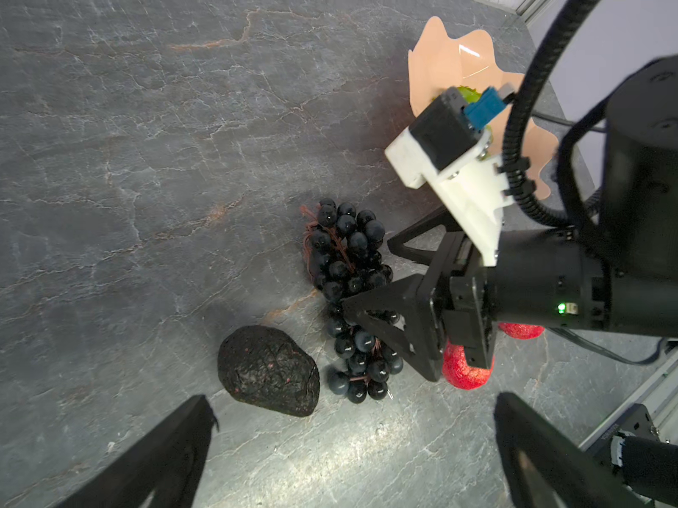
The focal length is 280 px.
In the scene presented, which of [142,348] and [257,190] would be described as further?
[257,190]

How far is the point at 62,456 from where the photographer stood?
0.623ft

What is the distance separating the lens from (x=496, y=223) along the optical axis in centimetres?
15.9

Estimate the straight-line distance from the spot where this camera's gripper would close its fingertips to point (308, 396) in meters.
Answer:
0.13

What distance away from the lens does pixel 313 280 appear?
0.903 feet

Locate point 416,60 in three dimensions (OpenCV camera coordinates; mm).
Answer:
(96, -224, 348)

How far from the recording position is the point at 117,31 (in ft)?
0.89

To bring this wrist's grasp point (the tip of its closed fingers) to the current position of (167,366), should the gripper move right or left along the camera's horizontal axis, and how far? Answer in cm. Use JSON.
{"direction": "left", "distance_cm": 13.2}

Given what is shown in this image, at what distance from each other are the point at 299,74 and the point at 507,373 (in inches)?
16.55

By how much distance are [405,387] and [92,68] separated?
399 millimetres

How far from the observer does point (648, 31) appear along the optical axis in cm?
48.8

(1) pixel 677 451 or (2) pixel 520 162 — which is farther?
(1) pixel 677 451

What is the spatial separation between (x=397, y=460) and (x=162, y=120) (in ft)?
1.21

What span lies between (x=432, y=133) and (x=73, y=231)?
0.26m

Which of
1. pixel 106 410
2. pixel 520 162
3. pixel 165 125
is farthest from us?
pixel 165 125

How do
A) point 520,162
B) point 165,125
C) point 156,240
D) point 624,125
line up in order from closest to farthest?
point 624,125 → point 520,162 → point 156,240 → point 165,125

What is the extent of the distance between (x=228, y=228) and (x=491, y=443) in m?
0.35

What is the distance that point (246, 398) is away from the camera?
0.639 feet

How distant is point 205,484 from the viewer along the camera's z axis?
0.21 m

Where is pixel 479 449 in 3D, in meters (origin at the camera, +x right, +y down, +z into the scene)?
(0.151, 0.196, 0.305)

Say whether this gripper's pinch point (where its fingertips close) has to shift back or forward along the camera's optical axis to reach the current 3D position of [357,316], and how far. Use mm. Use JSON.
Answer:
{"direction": "forward", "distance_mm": 121}

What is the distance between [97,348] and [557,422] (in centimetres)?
49.1

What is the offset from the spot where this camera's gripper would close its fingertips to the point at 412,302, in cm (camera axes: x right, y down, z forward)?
(3.9, -2.5, 6.1)

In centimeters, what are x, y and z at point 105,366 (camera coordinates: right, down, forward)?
(-16.6, 7.5, 20.8)

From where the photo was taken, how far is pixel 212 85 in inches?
11.51

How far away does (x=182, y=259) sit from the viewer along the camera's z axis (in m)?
0.24

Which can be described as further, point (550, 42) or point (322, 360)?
point (322, 360)
